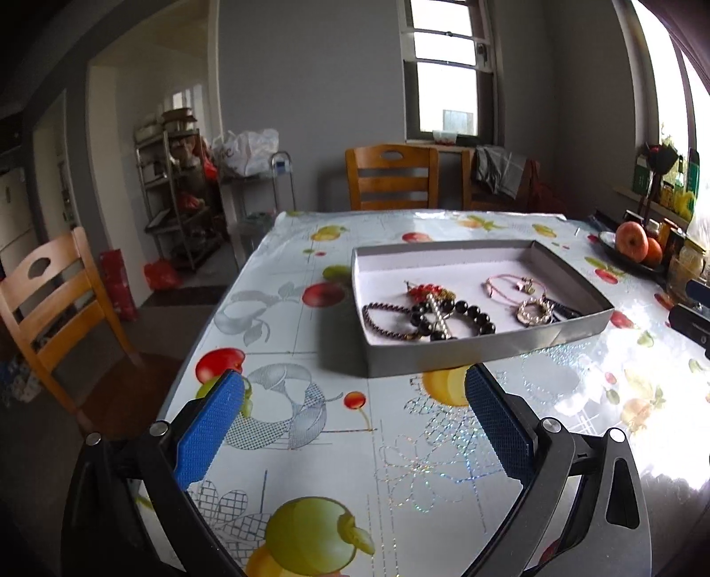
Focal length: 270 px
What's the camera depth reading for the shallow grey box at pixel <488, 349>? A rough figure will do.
Estimated at 21 centimetres.
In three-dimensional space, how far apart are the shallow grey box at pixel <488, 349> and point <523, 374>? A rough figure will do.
Just about 5 centimetres.
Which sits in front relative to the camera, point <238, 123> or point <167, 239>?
Going with point <238, 123>.
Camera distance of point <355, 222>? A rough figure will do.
56 centimetres or so.
